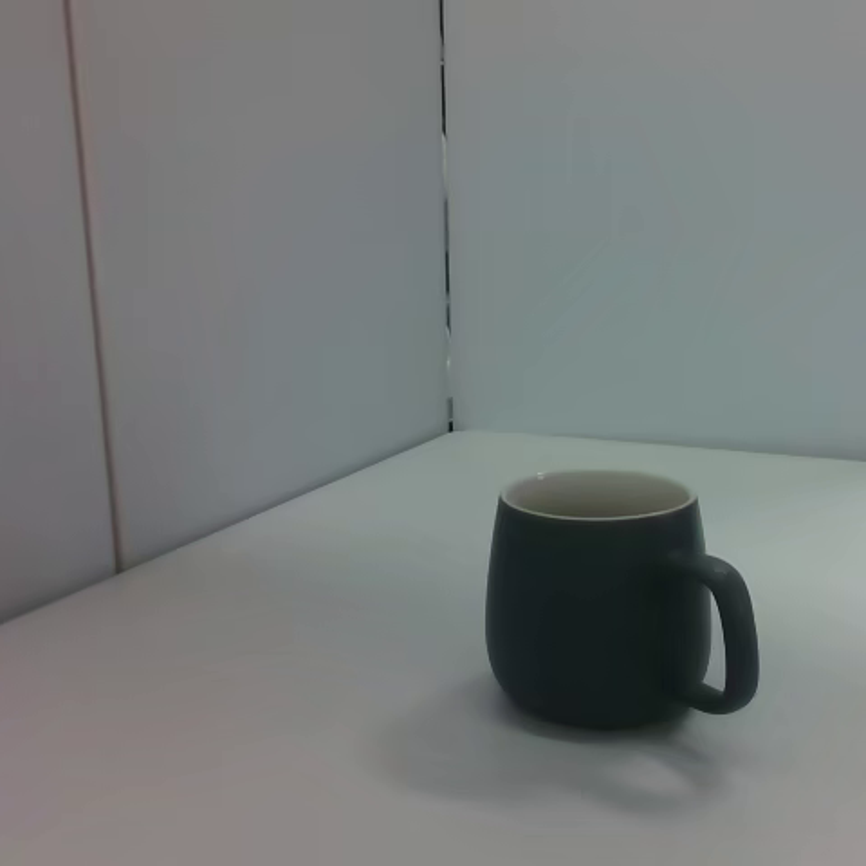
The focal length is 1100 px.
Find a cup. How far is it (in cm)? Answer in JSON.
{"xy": [601, 578], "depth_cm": 41.5}
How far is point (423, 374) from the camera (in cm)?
92.0
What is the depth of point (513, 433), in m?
0.959
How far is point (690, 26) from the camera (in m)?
0.824
